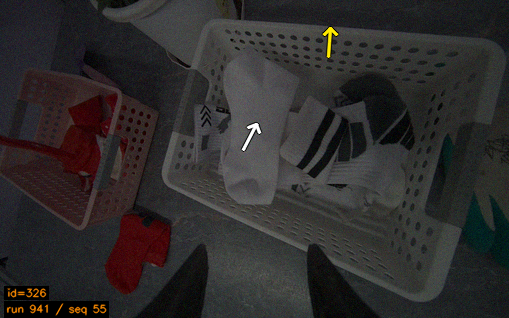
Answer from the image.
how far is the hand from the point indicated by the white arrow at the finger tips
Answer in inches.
Something like 5.6 in.
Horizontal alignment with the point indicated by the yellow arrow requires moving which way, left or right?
Hmm, right.
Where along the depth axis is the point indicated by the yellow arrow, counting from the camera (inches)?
It's 7.1 in away.
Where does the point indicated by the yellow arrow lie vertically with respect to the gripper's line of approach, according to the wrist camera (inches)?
4.5 in up in the tool frame.
